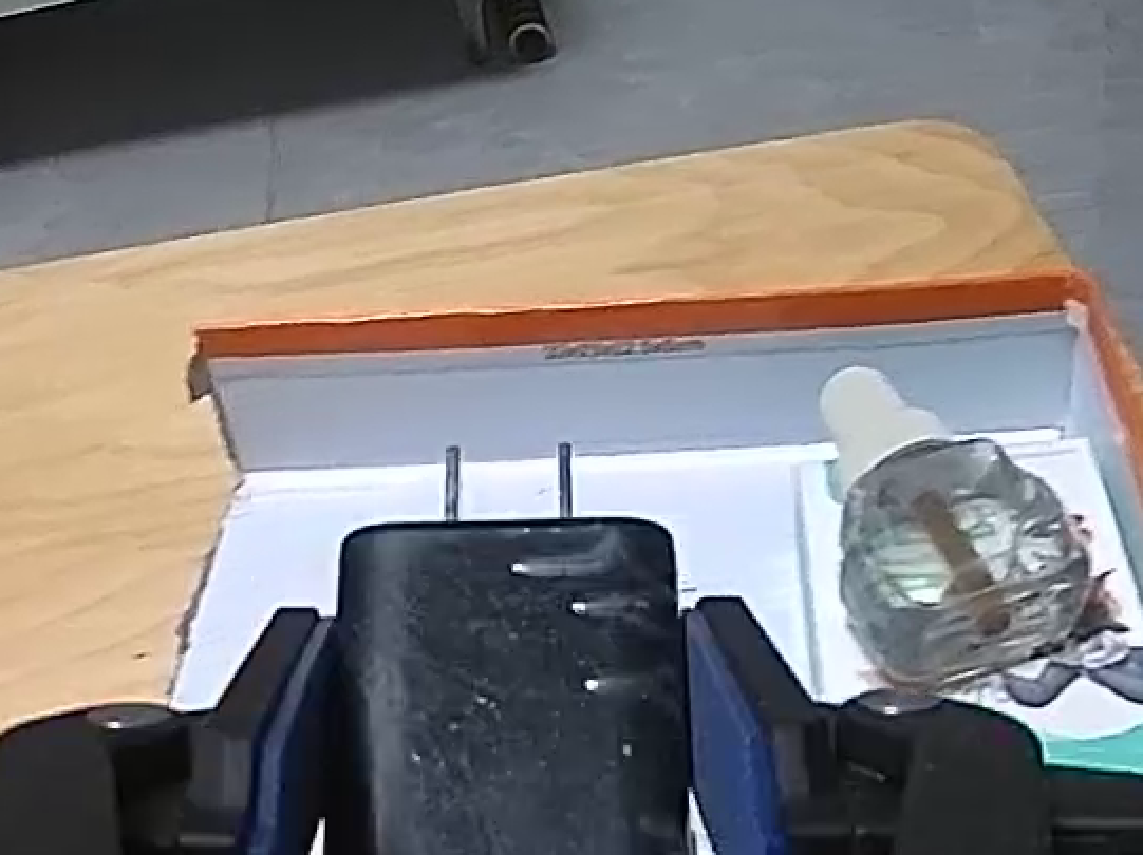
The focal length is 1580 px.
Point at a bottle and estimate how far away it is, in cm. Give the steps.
Location: (964, 562)
Edge pixels: (841, 536), (1064, 509)
Size in the image = √((1064 - 841)² + (536 - 509)²) = 225 px
True size ≈ 4.4 cm
Depth = focal length · true size / size in the image = 1580 · 4.4 / 225 = 30.9 cm
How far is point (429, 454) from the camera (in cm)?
40.7
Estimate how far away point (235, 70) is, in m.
1.51
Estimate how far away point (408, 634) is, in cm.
13.6
